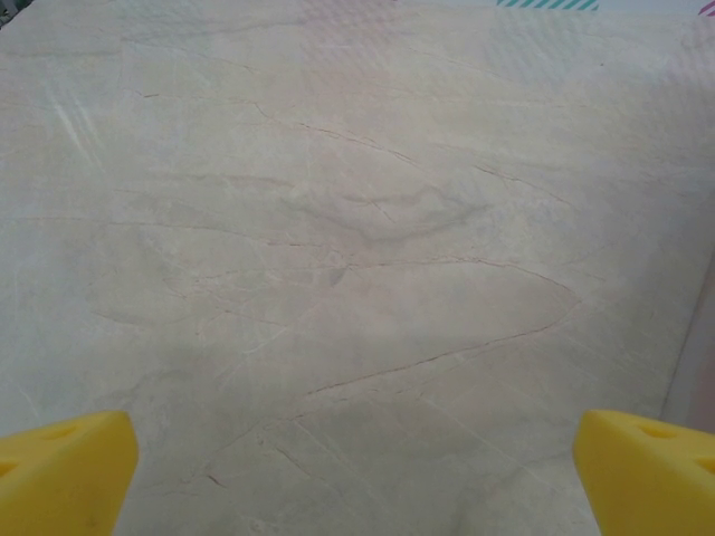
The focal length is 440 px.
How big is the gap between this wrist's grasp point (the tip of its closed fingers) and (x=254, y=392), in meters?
0.072

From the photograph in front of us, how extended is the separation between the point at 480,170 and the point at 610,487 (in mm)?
177

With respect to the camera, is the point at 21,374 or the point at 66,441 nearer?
the point at 66,441

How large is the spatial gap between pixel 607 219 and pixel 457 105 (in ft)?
0.367

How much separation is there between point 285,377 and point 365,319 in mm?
39

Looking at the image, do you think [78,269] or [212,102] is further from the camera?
[212,102]

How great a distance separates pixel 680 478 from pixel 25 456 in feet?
0.336

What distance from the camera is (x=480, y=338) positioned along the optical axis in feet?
0.558

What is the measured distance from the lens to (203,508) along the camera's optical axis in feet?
0.434

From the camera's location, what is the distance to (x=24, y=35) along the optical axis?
310mm

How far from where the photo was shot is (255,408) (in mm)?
152

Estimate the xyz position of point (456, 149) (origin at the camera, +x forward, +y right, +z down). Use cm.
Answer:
(24.1, 5.8, -6.6)

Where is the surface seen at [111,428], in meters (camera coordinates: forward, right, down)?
(0.085, -0.047, 0.031)

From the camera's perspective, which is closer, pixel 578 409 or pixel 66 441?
pixel 66 441

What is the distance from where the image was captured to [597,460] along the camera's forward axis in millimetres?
86

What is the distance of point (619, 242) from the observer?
0.203 meters

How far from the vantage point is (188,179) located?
22.2cm

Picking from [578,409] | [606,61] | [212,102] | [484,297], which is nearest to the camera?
[578,409]

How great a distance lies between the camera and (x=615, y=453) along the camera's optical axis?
80mm

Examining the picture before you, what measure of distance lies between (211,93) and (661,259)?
0.261 meters

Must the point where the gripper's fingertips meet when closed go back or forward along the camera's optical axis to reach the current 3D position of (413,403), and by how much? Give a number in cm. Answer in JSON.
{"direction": "forward", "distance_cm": 6.1}

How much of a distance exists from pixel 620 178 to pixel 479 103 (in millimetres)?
92

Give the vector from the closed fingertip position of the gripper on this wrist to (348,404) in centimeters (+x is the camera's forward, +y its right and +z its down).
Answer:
(6.0, -0.2, 1.2)

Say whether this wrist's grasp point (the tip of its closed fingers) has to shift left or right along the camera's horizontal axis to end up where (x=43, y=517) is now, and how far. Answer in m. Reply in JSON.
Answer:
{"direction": "left", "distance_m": 0.048}

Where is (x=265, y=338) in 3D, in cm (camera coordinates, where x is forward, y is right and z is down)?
(16.8, -3.3, 2.7)

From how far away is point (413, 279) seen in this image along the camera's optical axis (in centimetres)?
18.7

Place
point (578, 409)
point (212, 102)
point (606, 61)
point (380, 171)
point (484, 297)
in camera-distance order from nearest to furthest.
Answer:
point (578, 409) → point (484, 297) → point (380, 171) → point (212, 102) → point (606, 61)
